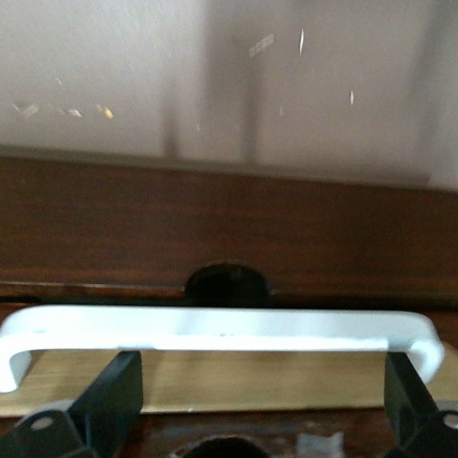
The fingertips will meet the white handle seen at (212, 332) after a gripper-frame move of 16 millimetres to the left, 21 millimetres up and 21 millimetres back.
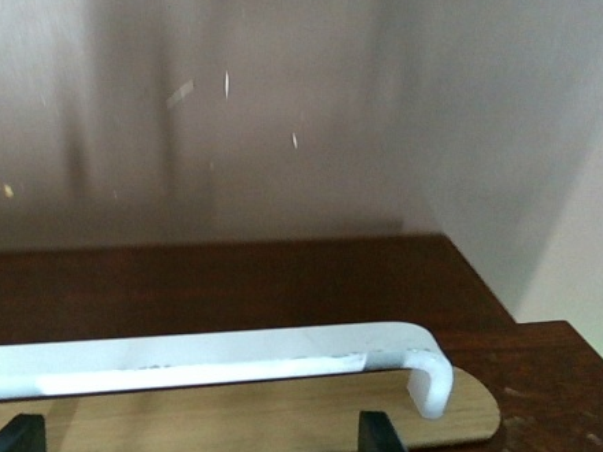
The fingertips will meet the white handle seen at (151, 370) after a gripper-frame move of 13 millimetres to the left, 25 millimetres up and 20 millimetres back.
